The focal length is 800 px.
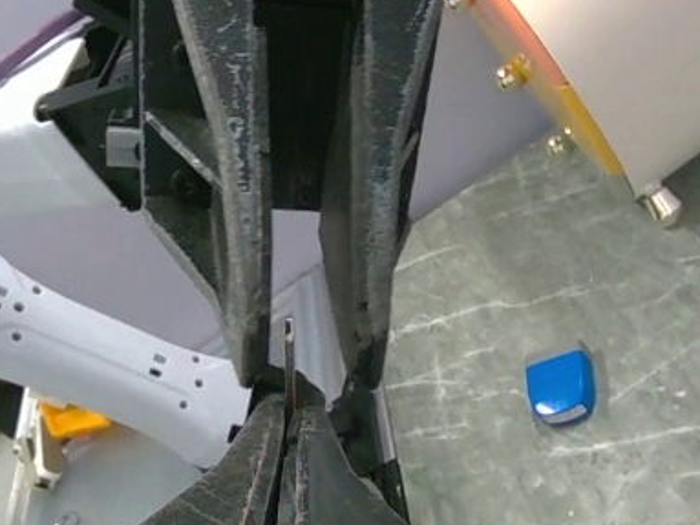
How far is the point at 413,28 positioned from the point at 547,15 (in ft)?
1.07

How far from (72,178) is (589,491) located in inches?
14.50

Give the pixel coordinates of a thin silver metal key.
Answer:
[287,359]

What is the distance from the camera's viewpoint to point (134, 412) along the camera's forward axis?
19.42 inches

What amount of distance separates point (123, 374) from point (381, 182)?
1.234ft

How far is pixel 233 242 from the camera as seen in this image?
0.14 meters

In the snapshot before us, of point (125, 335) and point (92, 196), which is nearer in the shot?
point (92, 196)

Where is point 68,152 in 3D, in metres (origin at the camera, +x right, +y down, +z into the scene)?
(-0.112, -0.043, 0.314)

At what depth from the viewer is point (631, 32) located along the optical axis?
46.0 cm

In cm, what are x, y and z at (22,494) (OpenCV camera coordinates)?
(-42.1, 29.7, 98.2)

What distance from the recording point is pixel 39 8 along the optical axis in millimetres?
642

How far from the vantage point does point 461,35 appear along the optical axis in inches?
27.23

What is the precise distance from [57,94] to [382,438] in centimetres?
41.9

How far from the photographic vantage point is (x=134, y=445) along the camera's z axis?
0.88 meters

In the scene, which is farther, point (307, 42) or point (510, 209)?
point (510, 209)

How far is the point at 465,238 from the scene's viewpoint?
728 mm

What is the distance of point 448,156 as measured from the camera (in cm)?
76.8
